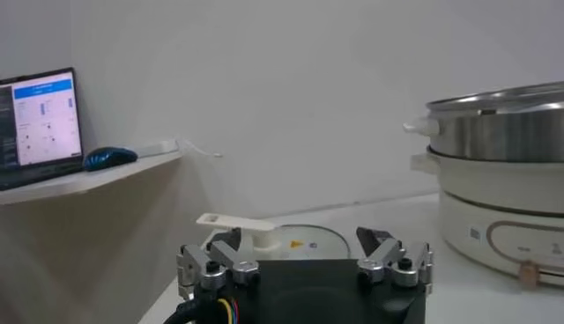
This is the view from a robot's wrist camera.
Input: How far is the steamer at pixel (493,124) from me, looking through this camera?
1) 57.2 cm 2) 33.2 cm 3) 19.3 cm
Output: 2) 33.2 cm
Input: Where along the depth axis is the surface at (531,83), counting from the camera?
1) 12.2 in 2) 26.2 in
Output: 2) 26.2 in
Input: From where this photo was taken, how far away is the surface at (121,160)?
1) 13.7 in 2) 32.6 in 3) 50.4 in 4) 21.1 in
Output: 4) 21.1 in
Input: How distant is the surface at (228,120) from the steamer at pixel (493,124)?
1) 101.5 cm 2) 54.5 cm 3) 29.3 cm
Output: 2) 54.5 cm
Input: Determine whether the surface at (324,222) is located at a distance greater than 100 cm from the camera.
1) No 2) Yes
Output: 1) No
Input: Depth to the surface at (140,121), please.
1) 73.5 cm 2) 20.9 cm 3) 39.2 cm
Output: 1) 73.5 cm
